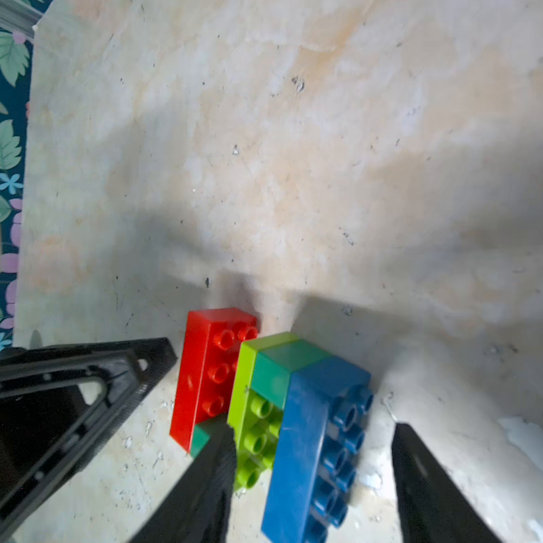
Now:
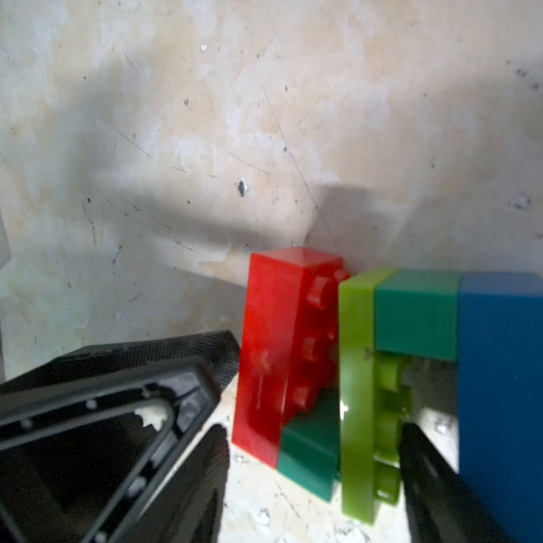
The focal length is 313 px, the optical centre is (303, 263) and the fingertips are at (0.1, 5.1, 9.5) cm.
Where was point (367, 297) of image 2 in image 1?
[252, 355]
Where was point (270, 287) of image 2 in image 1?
[196, 332]
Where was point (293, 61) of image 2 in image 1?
[239, 208]
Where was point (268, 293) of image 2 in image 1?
[194, 337]
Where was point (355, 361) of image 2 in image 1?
[239, 391]
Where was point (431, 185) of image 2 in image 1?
[305, 294]
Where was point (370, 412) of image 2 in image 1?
[241, 426]
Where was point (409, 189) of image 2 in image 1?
[294, 295]
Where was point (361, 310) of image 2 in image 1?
[248, 361]
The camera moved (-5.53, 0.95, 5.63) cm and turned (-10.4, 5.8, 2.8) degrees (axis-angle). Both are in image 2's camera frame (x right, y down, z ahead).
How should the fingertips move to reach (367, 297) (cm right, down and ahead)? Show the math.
Match in image 1: (252, 355)
Lens distortion: small
With the camera's turn undone = (252, 355) rotated by (10.4, -5.8, -2.8) degrees = (224, 300)
Parallax in x = 224 − 367 = -143 px
Pixels from centre = 224 − 303 = -79 px
Depth = (focal length × move right − pixels from centre × move ahead) ÷ parallax = (313 × (-5.53) − (-79) × 5.63) ÷ (-143) = (-1730.89 − (-444.77)) ÷ (-143) = -1286.12 ÷ (-143) = 9.0 cm
Right of the camera = (x − centre x) × depth ÷ focal length = (367 − 303) × 9.0 ÷ 313 = 1.8 cm
Down from the camera = (y − centre y) × depth ÷ focal length = (297 − 263) × 9.0 ÷ 313 = 1.0 cm
Offset = (right, down, depth) − fingertips = (1.8, 1.0, 9.0) − (0.1, 5.1, 9.5) = (1.7, -4.1, -0.5) cm
Is that point where the fingertips would close? no
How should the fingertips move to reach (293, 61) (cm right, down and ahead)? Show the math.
Match in image 1: (239, 208)
Lens distortion: small
With the camera's turn undone = (239, 208) rotated by (10.4, -5.8, -2.8) degrees = (197, 149)
Parallax in x = 197 − 293 = -96 px
Pixels from centre = 197 − 303 = -106 px
Depth = (focal length × move right − pixels from centre × move ahead) ÷ parallax = (313 × (-5.53) − (-106) × 5.63) ÷ (-96) = (-1730.89 − (-596.78)) ÷ (-96) = -1134.11 ÷ (-96) = 11.8 cm
Right of the camera ≈ -0.4 cm
Down from the camera ≈ -7.1 cm
Offset = (right, down, depth) − fingertips = (-0.4, -7.1, 11.8) − (0.1, 5.1, 9.5) = (-0.5, -12.2, 2.3) cm
Is that point where the fingertips would close? no
